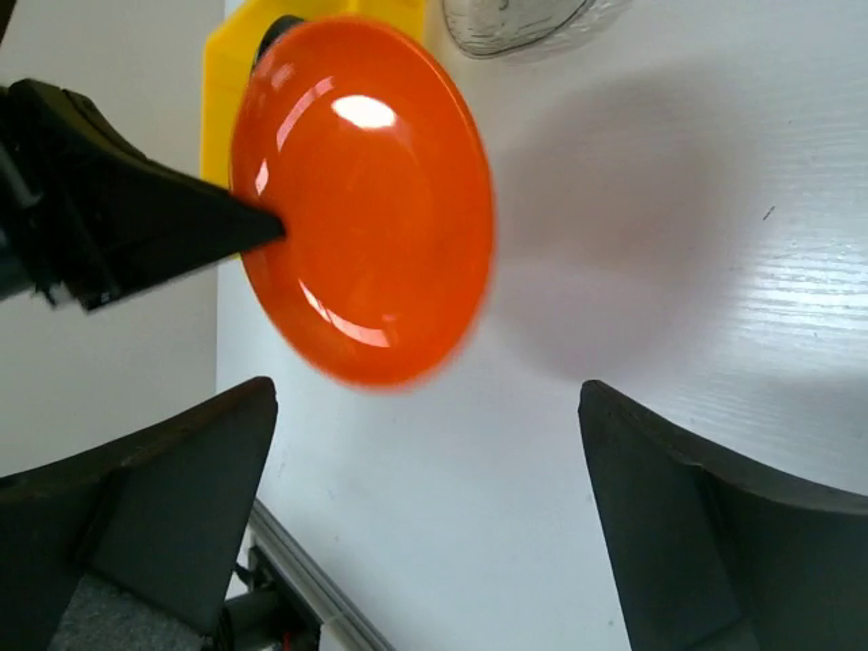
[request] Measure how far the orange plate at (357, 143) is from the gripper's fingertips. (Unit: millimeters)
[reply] 123 mm
